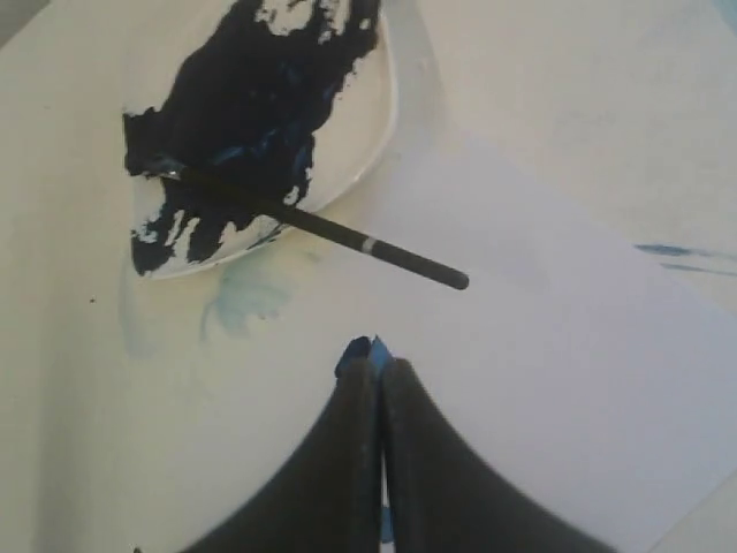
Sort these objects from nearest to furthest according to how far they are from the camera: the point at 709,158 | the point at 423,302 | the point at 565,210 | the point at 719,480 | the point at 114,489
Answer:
1. the point at 719,480
2. the point at 709,158
3. the point at 565,210
4. the point at 423,302
5. the point at 114,489

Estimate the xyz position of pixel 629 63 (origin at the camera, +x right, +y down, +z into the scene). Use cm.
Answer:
(11.8, -8.4, 25.7)

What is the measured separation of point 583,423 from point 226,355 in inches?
8.39

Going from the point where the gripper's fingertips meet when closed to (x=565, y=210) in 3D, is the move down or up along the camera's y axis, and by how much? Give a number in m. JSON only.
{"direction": "up", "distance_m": 0.052}

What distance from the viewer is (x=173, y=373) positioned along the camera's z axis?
1.235ft

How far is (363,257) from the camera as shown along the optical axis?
314mm

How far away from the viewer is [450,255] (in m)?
0.285

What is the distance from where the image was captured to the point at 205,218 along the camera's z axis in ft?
1.261

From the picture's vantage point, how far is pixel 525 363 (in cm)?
25.4

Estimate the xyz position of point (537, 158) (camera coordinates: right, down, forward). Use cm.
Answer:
(8.1, -4.4, 27.1)

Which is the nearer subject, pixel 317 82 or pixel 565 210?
pixel 565 210

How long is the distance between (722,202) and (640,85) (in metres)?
0.063

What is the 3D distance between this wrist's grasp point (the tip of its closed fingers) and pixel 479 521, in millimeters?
59

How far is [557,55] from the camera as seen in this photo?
10.89 inches

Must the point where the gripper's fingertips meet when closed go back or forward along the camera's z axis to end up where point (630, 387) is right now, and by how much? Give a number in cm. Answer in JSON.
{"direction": "forward", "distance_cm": 11.0}

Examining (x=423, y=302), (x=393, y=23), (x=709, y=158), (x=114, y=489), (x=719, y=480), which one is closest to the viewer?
(x=719, y=480)

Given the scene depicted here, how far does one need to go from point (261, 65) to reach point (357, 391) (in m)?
0.330

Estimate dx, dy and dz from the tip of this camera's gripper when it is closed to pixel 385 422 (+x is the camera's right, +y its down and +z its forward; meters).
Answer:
(0.001, -0.006, -0.030)

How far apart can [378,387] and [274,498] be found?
3.4cm

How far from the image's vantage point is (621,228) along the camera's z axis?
24.5cm

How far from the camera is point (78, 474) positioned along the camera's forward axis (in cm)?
40.4

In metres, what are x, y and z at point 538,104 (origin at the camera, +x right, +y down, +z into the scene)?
(0.083, -0.071, 0.277)

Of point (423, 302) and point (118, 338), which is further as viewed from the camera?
point (118, 338)

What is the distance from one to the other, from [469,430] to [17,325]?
0.415m

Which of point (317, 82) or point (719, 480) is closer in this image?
point (719, 480)

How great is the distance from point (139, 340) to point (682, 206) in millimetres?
343

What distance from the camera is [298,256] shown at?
0.340 metres
